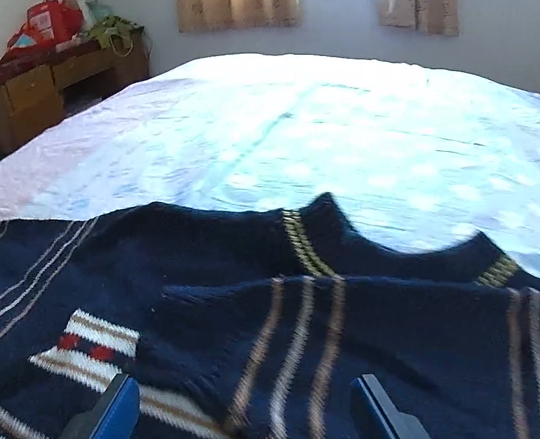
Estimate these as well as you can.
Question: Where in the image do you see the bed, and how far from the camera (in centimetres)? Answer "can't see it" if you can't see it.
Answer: (354, 131), 46 cm

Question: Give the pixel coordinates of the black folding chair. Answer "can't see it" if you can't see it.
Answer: can't see it

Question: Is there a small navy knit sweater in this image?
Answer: yes

